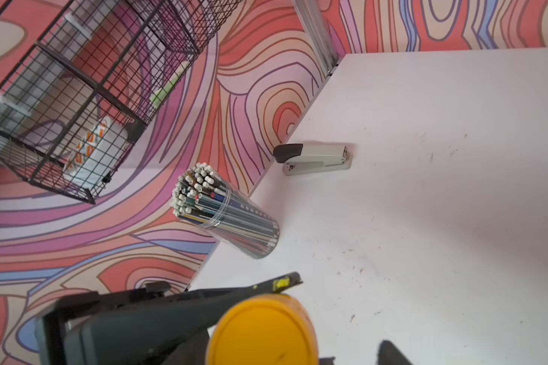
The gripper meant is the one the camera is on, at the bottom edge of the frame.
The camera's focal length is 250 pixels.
**Question:** How far apart are the fingertips and the grey stapler? A rough figure will do.
**Answer:** 407 mm.

**Question:** Tell me the sideways distance I'd have to cover to line up with the pencil cup. A rough figure will do.
**Answer:** 100 mm to the left.

**Question:** What is the forward (approach-axis) distance from the jaw tips to the pencil cup? A rough figure will do.
**Answer:** 282 mm.

